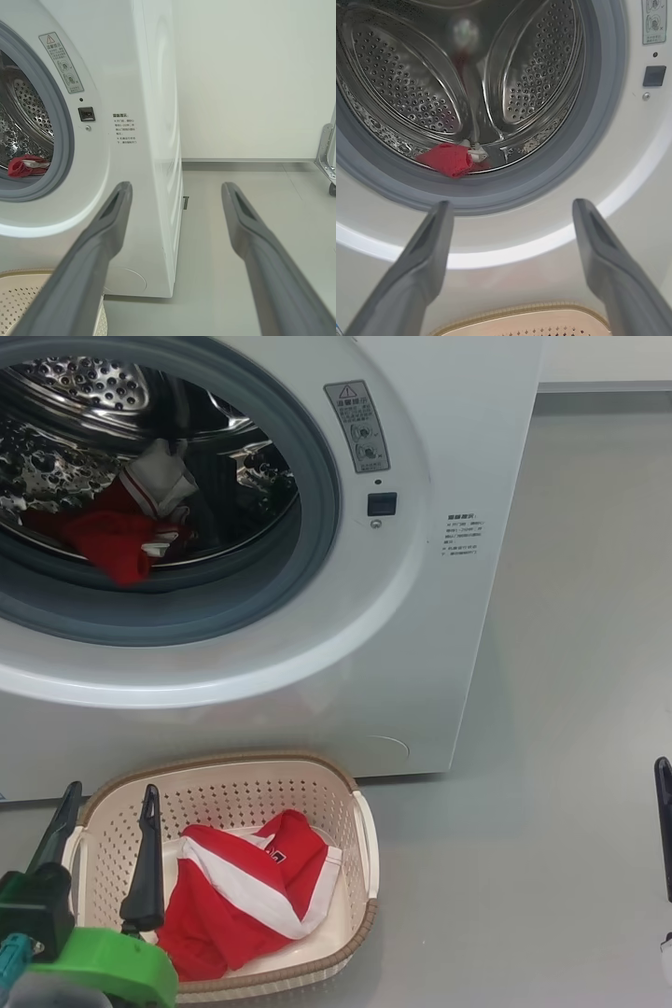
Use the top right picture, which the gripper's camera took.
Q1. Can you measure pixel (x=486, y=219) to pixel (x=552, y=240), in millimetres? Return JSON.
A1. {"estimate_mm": 89}

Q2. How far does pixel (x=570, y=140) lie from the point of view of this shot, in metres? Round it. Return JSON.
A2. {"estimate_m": 0.33}

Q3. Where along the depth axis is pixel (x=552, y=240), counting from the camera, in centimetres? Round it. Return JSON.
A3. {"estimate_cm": 38}

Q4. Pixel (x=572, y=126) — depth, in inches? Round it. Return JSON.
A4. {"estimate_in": 13}

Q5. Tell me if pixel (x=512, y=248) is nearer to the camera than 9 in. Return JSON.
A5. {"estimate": false}

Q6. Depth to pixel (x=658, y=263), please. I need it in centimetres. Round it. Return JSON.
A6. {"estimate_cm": 44}

